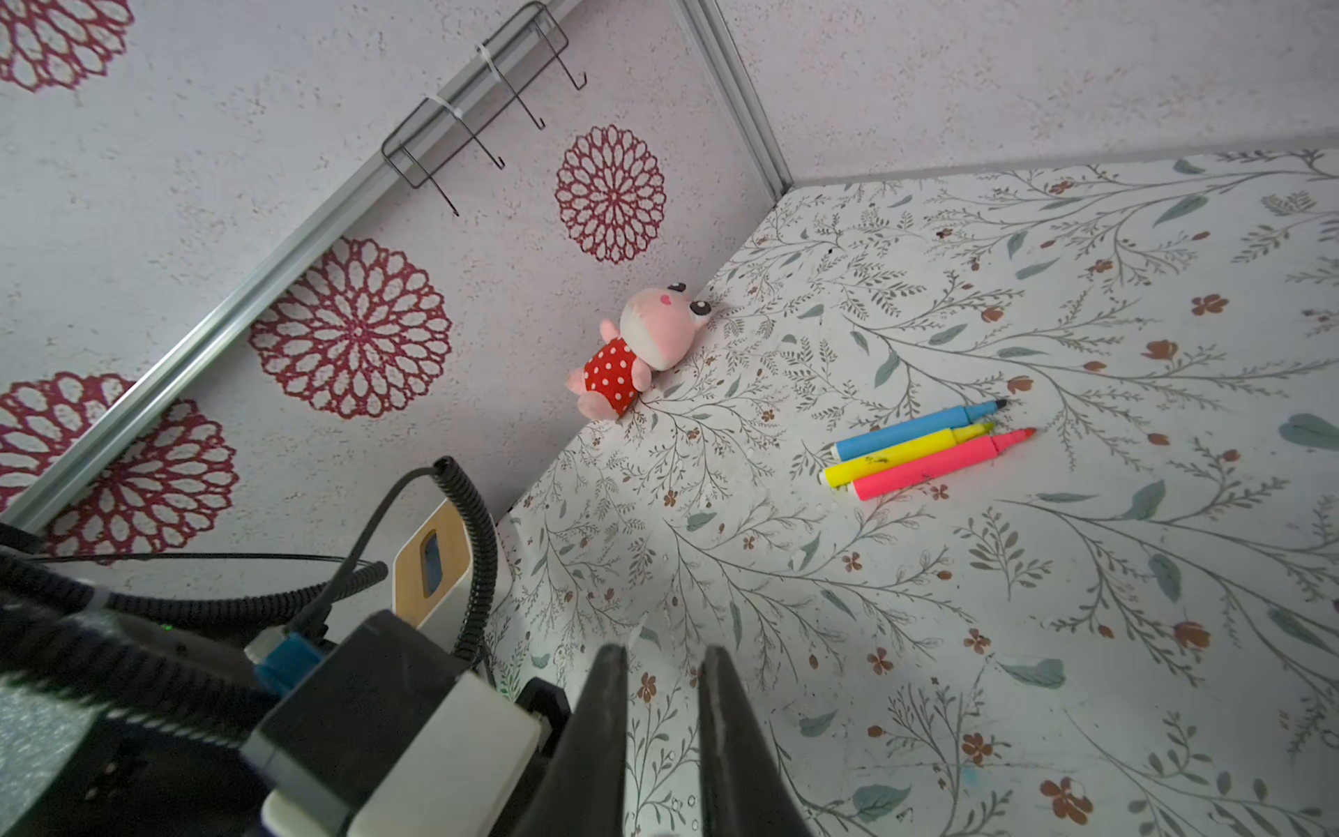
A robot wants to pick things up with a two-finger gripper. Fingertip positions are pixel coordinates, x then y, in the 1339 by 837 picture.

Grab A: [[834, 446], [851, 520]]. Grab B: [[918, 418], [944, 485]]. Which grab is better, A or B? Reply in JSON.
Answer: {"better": "B", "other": "off_balance"}

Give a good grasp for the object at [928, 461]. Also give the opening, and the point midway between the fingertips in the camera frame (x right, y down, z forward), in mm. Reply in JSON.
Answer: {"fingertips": [[876, 421], [893, 518]], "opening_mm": 85, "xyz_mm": [168, 43, 359]}

